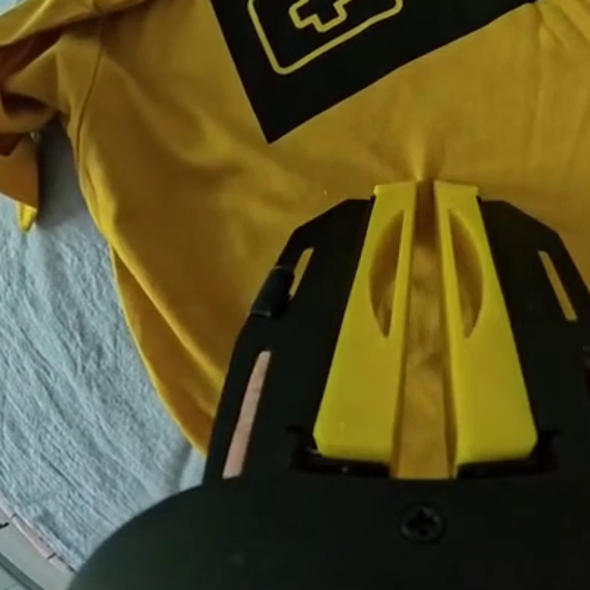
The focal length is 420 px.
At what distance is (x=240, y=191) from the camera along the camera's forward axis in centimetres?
22.4

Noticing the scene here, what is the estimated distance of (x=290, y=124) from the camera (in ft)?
0.698

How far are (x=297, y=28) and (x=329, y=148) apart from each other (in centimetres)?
7.7

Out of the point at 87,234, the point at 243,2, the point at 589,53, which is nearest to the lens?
the point at 589,53

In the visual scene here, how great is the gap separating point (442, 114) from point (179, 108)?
0.510ft

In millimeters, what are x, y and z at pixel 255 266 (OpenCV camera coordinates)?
(-21, -14, 224)

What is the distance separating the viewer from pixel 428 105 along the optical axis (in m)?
0.187

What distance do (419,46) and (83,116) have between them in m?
0.197

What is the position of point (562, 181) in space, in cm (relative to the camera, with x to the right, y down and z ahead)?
(12.9, -5.2, 16.8)

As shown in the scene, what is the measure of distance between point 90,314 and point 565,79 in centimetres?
32.1

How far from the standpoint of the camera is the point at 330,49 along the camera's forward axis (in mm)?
202

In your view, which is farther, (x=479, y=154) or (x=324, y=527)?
(x=479, y=154)

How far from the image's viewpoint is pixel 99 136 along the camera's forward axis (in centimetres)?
22.5

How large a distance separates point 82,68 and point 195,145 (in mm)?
94

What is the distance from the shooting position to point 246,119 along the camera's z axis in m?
0.221

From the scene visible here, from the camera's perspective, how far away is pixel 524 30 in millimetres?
165

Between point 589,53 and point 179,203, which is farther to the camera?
point 179,203

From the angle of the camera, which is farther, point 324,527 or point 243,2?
point 243,2

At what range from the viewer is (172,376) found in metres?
0.226

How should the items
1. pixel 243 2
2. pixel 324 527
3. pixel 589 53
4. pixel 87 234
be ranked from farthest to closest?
1. pixel 87 234
2. pixel 243 2
3. pixel 589 53
4. pixel 324 527

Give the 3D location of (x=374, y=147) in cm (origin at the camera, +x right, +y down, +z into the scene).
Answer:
(3.8, -7.4, 19.8)

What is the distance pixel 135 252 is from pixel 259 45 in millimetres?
135

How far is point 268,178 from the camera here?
21.9cm
